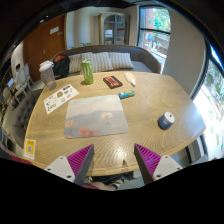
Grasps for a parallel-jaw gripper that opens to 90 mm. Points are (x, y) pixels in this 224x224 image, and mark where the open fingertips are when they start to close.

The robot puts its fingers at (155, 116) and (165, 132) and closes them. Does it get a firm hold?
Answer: No

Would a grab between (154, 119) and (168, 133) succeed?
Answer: No

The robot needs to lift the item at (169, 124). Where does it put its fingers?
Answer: [[158, 115], [171, 128]]

